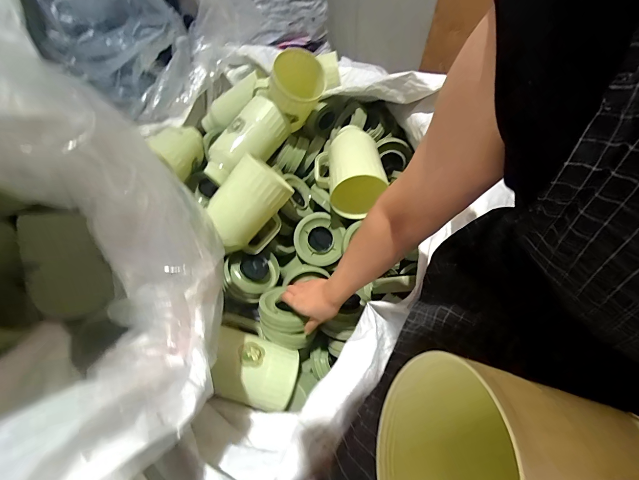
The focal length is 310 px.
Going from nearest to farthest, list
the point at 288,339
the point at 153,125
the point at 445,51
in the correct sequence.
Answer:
the point at 288,339, the point at 153,125, the point at 445,51

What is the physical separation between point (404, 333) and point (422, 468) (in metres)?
0.15

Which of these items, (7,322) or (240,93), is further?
(240,93)

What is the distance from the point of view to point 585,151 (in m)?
0.18

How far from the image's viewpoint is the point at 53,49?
2.782 ft

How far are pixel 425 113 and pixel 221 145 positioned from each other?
1.723 feet

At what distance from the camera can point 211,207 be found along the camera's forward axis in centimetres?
66.9

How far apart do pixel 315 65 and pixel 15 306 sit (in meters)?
0.85

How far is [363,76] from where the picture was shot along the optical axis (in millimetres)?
1128

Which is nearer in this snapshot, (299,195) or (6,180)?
(6,180)

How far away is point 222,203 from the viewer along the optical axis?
66.5 cm

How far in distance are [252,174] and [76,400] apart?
47.7cm

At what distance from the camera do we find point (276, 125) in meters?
0.83

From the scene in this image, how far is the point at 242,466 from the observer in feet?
1.56

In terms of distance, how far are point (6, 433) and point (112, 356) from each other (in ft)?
0.46

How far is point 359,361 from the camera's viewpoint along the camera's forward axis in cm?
53.1

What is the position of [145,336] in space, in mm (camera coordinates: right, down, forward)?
(-234, 130, 417)

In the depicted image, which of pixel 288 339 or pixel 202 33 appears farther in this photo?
pixel 202 33

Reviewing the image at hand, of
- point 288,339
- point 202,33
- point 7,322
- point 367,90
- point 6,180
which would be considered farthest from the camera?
point 202,33

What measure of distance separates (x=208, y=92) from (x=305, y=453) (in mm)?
1080

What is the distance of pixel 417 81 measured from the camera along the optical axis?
30.63 inches

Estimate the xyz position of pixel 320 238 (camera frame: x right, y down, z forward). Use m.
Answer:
(0.003, -0.003, 0.823)

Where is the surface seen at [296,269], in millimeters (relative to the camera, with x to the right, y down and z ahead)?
(-60, 75, 804)
